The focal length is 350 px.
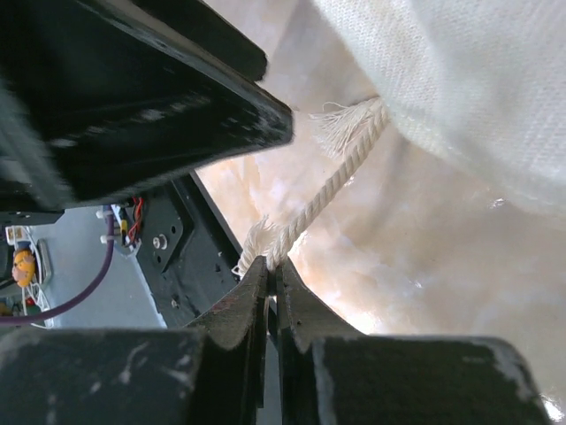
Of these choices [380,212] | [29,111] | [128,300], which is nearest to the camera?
[29,111]

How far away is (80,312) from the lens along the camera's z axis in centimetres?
51.3

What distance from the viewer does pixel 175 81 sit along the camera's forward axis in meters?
0.11

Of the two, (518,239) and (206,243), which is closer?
(518,239)

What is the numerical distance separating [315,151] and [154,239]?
190 mm

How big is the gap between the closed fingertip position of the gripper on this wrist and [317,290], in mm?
57

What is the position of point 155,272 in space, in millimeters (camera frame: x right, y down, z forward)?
(-119, 53, 321)

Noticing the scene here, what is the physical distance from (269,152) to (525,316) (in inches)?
5.89

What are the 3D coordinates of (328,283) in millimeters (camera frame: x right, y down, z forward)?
(25, 37, 190)

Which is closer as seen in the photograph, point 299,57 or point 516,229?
point 516,229

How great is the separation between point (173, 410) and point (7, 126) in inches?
3.84

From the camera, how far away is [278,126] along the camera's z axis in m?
0.13

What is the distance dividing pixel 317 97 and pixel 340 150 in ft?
0.10

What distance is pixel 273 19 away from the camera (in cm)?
19.7

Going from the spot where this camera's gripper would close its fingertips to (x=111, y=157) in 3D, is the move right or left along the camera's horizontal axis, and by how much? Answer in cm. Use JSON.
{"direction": "left", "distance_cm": 5.3}

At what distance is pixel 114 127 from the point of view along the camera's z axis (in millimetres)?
109

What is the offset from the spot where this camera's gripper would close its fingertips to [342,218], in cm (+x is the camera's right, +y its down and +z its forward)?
(3.4, -1.9, 3.0)

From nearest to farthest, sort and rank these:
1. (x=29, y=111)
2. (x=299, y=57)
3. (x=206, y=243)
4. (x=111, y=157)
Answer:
(x=29, y=111) < (x=111, y=157) < (x=299, y=57) < (x=206, y=243)

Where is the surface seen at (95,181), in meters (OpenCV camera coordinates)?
(-0.061, -0.011, 0.112)

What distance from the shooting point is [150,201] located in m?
0.31

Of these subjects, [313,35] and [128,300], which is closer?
[313,35]

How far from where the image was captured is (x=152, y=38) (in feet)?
0.31

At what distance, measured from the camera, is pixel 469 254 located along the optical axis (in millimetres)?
138

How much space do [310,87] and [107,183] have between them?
11.6 cm

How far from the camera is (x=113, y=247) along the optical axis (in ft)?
1.28

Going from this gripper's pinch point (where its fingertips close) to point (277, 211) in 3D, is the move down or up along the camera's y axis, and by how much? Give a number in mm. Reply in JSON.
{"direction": "up", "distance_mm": 23}

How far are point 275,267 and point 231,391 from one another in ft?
0.27
